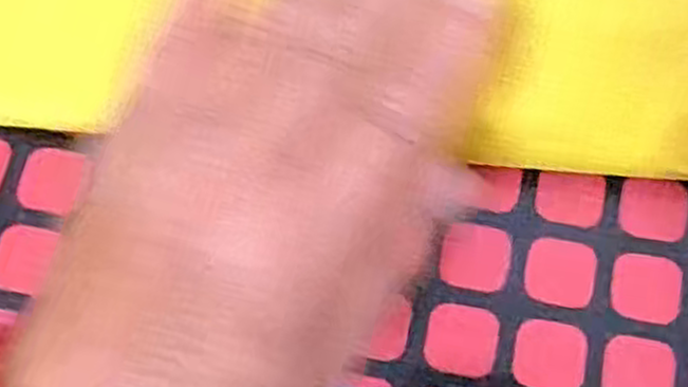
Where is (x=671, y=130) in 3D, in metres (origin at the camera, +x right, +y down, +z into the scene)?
(0.095, -0.018, 0.234)

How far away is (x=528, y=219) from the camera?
254mm

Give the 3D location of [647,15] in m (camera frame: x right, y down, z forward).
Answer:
(0.088, -0.051, 0.233)

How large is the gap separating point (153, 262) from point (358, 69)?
0.06 m

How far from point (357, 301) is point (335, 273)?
14 millimetres

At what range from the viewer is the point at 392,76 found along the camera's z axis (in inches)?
7.55

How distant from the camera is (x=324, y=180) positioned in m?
0.18

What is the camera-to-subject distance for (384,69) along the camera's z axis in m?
0.19

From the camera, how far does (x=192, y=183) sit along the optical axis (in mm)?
188

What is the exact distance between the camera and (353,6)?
0.644 ft

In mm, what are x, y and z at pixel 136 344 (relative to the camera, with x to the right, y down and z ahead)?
(-44, 32, 192)

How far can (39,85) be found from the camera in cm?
26.8

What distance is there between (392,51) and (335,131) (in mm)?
24

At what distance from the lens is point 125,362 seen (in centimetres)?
19.4

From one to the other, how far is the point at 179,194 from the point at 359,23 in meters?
0.06

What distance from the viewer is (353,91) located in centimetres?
19.0
